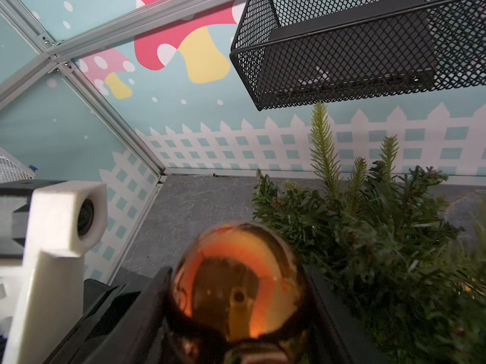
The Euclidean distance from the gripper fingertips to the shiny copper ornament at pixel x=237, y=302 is 1.1 in.
